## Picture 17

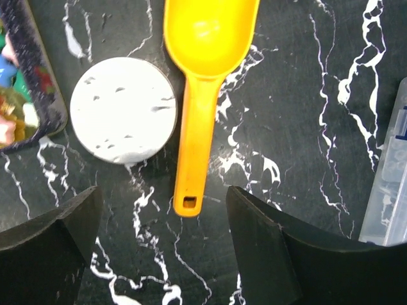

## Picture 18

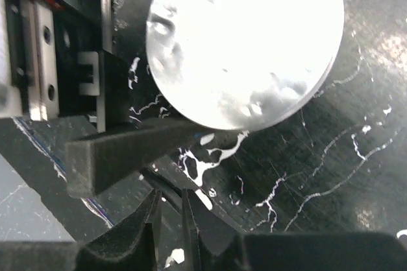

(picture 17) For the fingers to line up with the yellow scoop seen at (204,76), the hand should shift twenty-seven millimetres right.
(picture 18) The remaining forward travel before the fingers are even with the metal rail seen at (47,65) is twelve millimetres.
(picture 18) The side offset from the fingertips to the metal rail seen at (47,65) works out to forty-five millimetres left.
